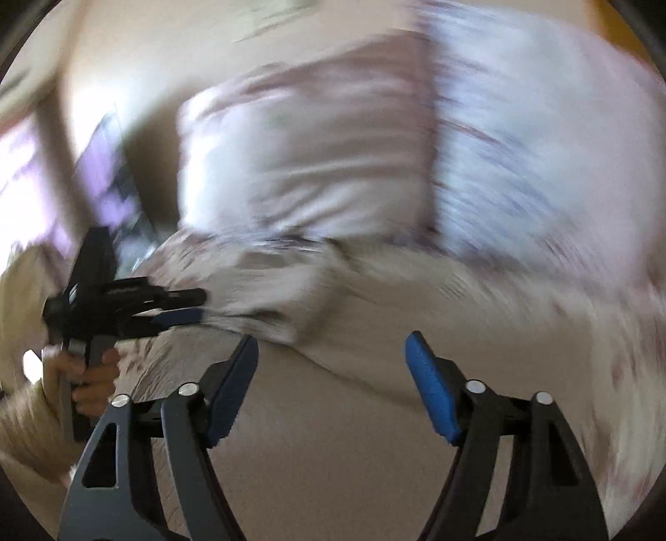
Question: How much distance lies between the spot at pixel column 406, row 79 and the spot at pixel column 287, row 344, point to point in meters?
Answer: 0.354 m

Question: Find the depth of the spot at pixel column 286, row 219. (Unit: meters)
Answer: 0.355 m

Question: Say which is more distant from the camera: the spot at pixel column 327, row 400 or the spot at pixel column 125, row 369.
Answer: the spot at pixel column 125, row 369

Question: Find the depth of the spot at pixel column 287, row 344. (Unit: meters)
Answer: 0.289 m

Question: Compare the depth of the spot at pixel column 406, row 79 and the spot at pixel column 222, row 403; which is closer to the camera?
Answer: the spot at pixel column 222, row 403

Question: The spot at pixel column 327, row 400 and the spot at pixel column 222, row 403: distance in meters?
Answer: 0.173 m

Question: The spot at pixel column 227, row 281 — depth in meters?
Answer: 0.423 m

